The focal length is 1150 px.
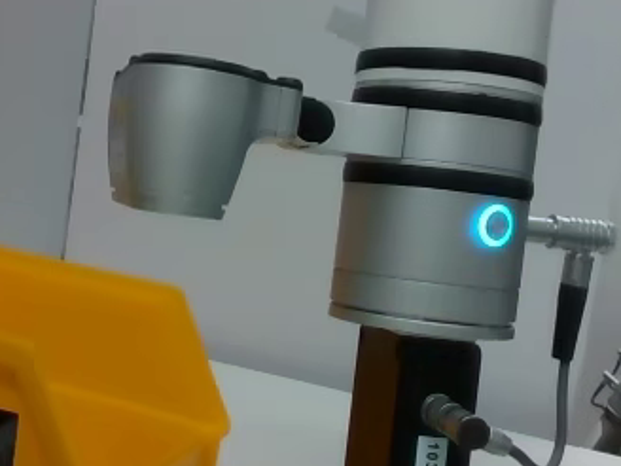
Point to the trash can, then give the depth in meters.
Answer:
(6, 341), 0.413 meters

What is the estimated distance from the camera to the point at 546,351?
0.843 meters

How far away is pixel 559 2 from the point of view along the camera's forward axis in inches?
31.71

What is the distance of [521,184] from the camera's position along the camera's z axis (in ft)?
1.241

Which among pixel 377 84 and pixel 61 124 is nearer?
pixel 377 84

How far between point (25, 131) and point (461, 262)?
1.632ft

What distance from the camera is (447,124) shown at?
0.370 meters

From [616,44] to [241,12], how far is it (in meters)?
0.260

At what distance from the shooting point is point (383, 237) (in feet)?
1.234

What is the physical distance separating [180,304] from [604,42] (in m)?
0.405

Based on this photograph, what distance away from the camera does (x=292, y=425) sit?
0.748 meters

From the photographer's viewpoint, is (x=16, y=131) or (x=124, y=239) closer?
(x=16, y=131)

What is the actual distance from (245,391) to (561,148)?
0.905ft

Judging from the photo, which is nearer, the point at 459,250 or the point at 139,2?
the point at 459,250

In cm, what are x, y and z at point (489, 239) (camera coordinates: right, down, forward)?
(5.6, 0.2, 37.3)

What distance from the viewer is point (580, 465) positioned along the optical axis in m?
0.763

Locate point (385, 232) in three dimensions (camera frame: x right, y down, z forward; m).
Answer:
(0.024, 0.000, 0.376)

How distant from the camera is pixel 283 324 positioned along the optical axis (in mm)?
873
